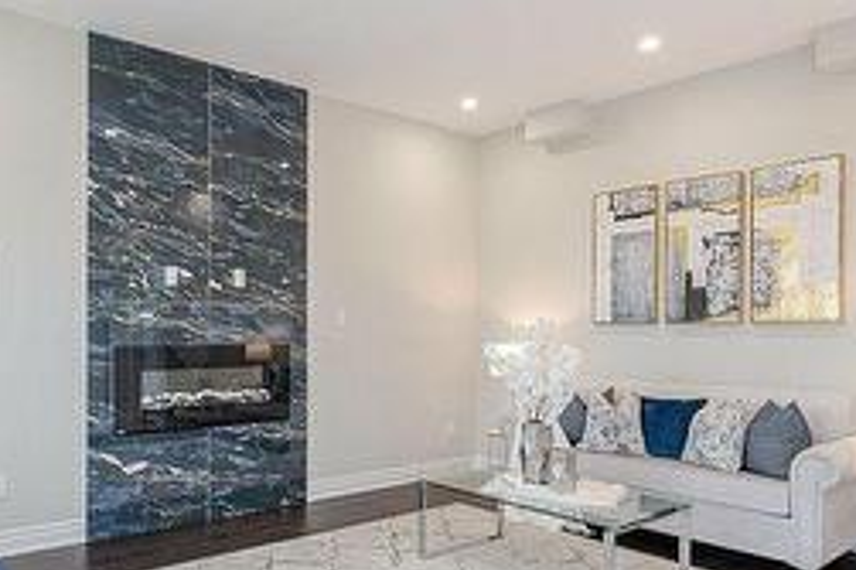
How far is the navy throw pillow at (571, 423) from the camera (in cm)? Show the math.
Opposite edges: (582, 397), (569, 443)
Physical size: about 33.8 cm
Apparent size = sqrt((582 - 569)^2 + (443 - 397)^2) = 48 px
Focal length: about 740 px
Distance from the camera = focal length * physical size / apparent size = 740 * 33.8 / 48 = 521.1 cm
